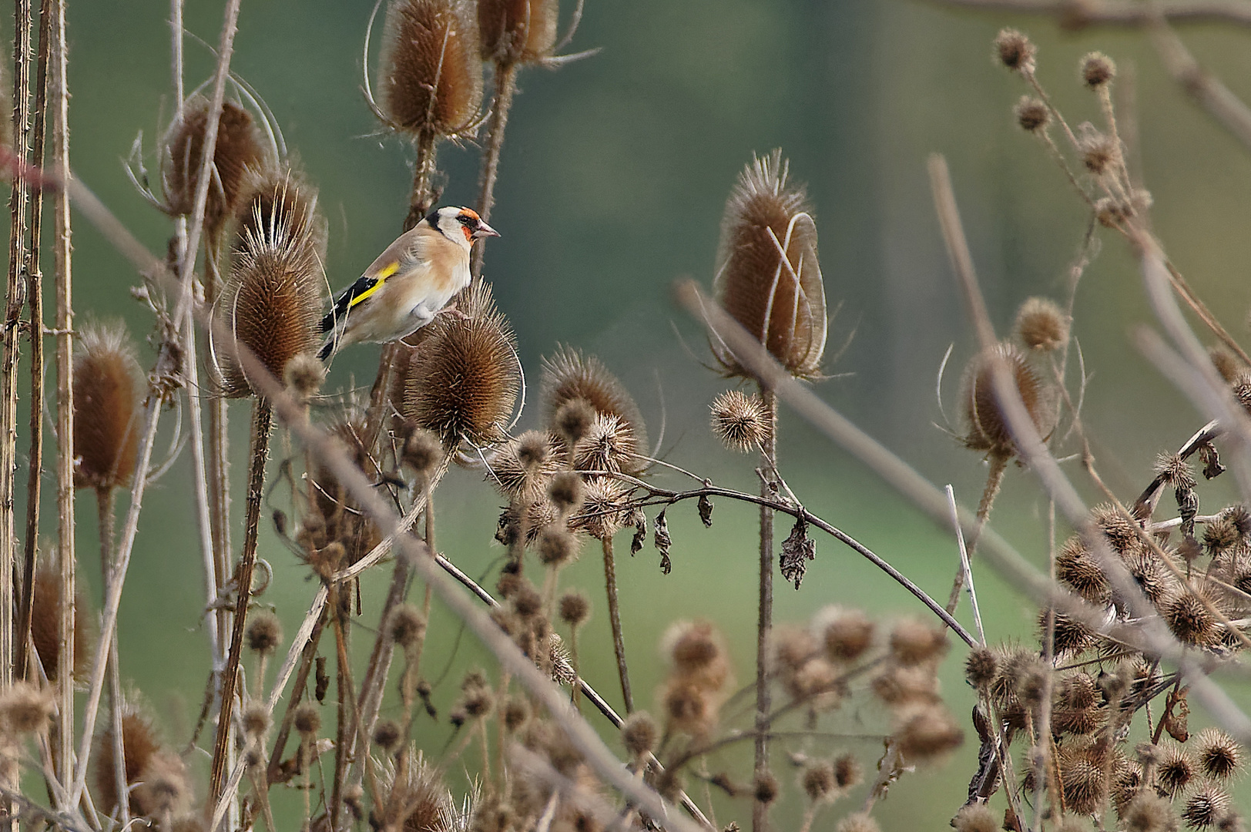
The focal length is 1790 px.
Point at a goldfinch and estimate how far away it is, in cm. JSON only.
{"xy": [407, 282], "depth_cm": 70.7}
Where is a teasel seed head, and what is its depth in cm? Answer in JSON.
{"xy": [273, 280], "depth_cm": 54.6}
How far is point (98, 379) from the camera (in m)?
0.667
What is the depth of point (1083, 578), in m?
0.543
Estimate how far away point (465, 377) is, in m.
0.587
